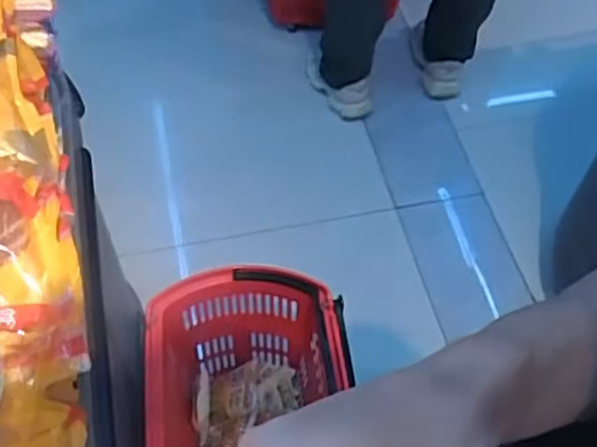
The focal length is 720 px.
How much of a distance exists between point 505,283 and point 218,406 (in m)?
0.824

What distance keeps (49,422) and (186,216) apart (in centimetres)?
127.6

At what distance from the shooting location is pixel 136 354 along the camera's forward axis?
112.3 centimetres

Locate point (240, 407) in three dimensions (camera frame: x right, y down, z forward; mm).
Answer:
(-102, 321, 1227)

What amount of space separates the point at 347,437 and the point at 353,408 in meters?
0.015

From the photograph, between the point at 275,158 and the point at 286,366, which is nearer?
the point at 286,366

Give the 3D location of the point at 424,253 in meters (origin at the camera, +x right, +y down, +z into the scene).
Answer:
(0.300, 0.075, 1.762)

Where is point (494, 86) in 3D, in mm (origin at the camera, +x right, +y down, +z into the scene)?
(511, -355, 1995)

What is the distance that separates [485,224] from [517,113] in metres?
0.344

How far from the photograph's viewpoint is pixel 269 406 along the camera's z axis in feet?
4.138

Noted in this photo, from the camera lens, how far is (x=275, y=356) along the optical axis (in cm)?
136.8

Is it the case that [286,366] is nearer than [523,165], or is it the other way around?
[286,366]

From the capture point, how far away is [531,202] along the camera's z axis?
1.888m

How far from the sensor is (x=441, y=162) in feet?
6.229

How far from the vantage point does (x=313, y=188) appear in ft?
5.831

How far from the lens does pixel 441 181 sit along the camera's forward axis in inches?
74.97

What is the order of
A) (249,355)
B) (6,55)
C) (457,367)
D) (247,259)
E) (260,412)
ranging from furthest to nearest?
(247,259)
(249,355)
(260,412)
(6,55)
(457,367)

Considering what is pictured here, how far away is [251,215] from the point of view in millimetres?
1738

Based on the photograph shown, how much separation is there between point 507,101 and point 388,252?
21.41 inches

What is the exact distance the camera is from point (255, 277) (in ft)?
4.008

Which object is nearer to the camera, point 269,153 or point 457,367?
point 457,367

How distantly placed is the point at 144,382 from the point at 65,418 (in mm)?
668

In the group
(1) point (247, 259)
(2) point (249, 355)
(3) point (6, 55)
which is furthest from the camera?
(1) point (247, 259)
